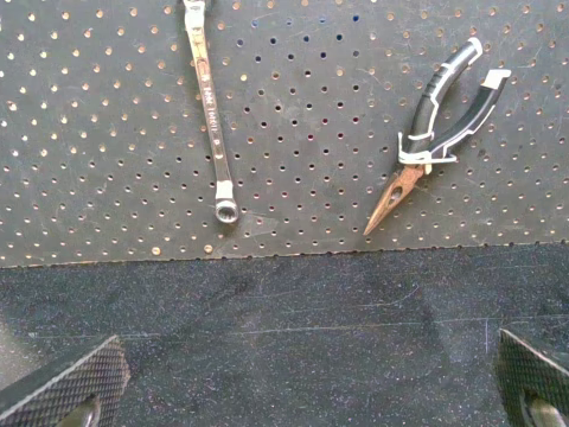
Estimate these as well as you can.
the silver wrench seen at column 210, row 113 from fingertips, gripper axes = 9 cm to the left; 1 cm up; 23 cm forward
